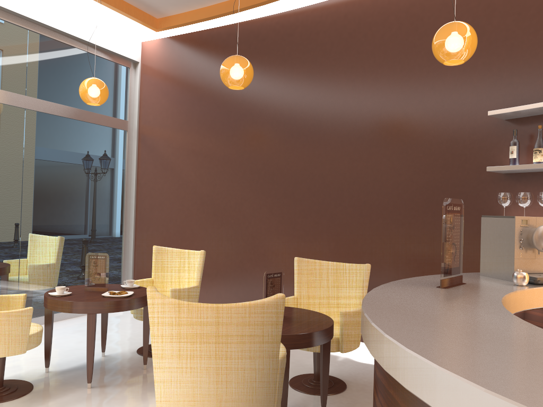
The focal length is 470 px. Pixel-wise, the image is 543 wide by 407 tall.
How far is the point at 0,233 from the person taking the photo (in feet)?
16.7

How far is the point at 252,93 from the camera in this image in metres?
5.81

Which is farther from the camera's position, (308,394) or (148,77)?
(148,77)

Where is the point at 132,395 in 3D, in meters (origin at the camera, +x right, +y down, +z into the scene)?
(-1.05, 1.45, 3.56)

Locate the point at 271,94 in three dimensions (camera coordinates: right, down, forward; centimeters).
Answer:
(0, -132, 566)

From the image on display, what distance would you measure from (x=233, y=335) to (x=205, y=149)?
13.9 feet

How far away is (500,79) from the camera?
3.93 m

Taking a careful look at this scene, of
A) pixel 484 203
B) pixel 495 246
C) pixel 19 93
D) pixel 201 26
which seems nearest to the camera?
pixel 495 246

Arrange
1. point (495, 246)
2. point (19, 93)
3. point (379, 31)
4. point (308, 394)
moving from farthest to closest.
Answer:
1. point (19, 93)
2. point (379, 31)
3. point (308, 394)
4. point (495, 246)

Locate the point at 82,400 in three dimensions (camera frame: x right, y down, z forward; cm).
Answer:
(-138, 144, 344)

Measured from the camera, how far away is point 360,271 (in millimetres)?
3979

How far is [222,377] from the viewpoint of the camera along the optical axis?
222 cm

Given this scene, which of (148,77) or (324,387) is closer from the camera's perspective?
(324,387)

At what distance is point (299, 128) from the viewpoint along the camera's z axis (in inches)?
213

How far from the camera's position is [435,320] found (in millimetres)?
1474

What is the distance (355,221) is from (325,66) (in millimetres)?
1760

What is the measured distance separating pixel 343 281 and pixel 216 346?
2.15 m

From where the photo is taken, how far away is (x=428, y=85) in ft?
14.6

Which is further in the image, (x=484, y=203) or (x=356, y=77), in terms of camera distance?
(x=356, y=77)

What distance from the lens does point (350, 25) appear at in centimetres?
507

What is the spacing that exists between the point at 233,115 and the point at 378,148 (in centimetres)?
202

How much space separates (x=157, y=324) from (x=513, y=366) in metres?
1.71

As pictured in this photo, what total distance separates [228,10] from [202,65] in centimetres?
80
